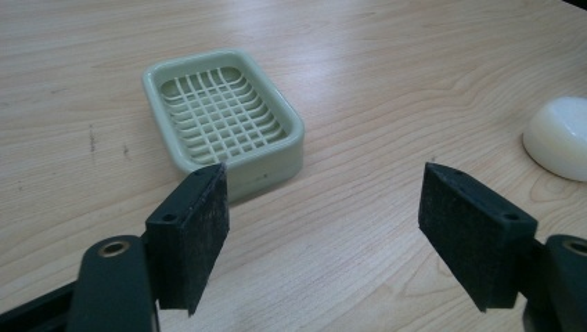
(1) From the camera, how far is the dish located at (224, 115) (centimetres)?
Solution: I'd say 22.4cm.
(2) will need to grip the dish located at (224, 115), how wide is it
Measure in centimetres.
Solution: I'd say 8.3cm.
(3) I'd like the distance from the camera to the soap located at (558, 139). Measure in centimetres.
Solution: 21.3cm, roughly.
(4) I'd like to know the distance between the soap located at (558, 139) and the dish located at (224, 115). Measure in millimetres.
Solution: The distance is about 241mm.
